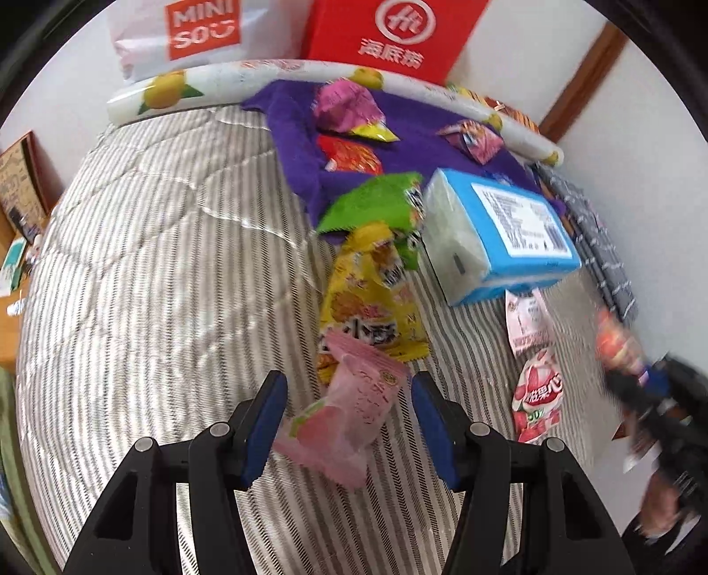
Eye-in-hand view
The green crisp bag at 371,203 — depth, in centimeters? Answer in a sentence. The z-distance from the camera to the green crisp bag at 371,203 is 15cm.
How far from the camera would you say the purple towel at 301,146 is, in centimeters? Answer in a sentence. The purple towel at 301,146 appears at a camera distance of 17cm.
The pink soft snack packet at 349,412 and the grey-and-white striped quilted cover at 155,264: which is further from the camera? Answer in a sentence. Seen from the camera, of the pink soft snack packet at 349,412 and the grey-and-white striped quilted cover at 155,264 the further one is the grey-and-white striped quilted cover.
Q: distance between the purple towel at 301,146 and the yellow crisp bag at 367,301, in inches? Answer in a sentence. The purple towel at 301,146 and the yellow crisp bag at 367,301 sit about 5in from each other.
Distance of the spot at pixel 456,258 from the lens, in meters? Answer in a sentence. The spot at pixel 456,258 lies at roughly 0.17m from the camera.
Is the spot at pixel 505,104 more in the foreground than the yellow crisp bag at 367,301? No
